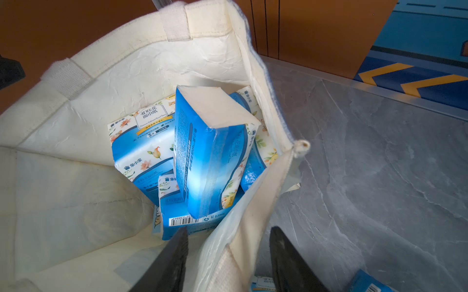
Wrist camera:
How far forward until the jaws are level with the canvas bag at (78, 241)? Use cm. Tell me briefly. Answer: Something like 7.7 cm.
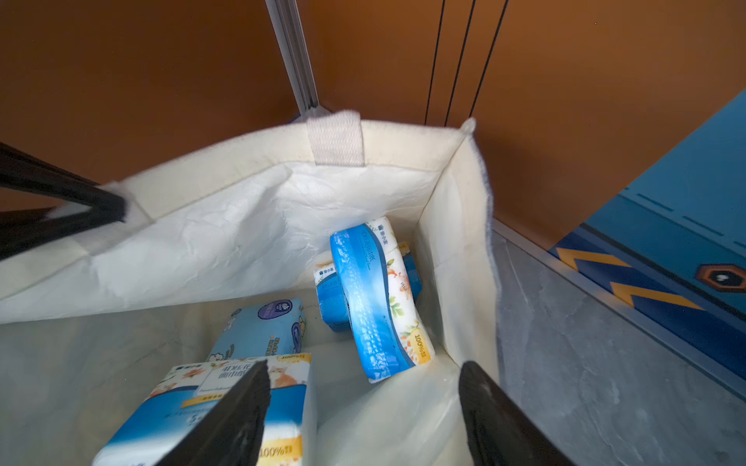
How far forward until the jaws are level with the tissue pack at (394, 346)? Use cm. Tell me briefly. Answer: Something like 10.0 cm.
